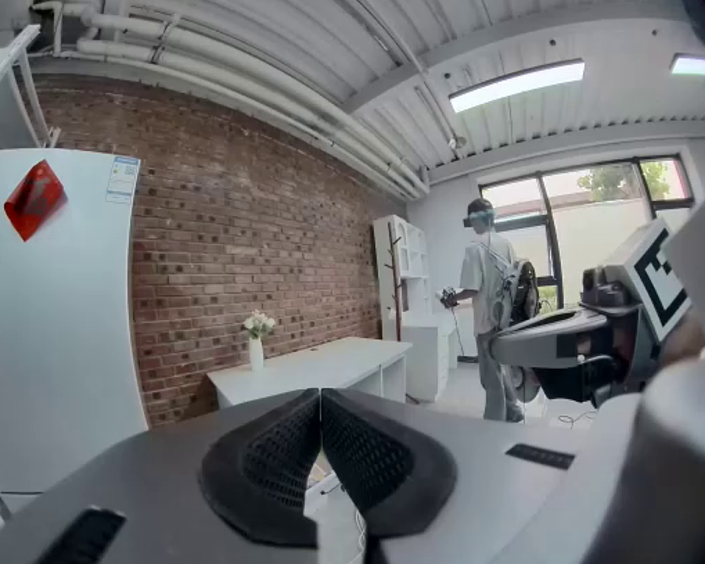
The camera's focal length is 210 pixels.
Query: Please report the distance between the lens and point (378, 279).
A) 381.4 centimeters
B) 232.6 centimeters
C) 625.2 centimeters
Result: B
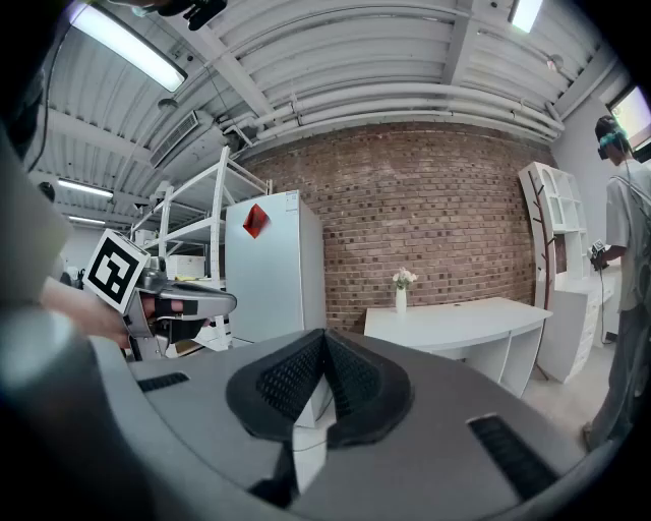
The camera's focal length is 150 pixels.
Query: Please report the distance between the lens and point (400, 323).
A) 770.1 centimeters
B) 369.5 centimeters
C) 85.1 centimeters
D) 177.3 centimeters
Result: C
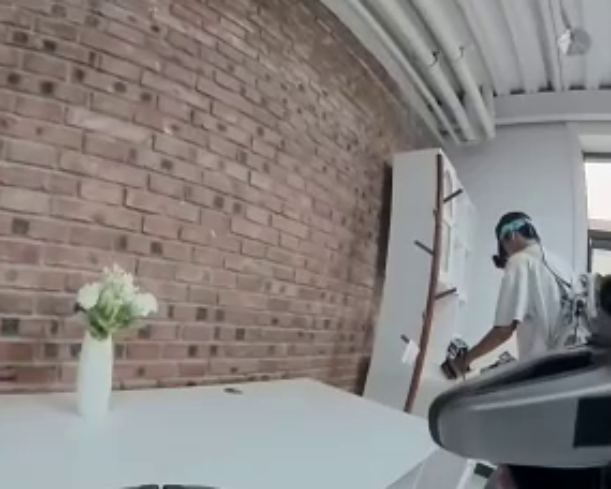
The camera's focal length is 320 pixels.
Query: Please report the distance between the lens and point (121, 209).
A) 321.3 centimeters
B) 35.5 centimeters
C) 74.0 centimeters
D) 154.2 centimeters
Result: C
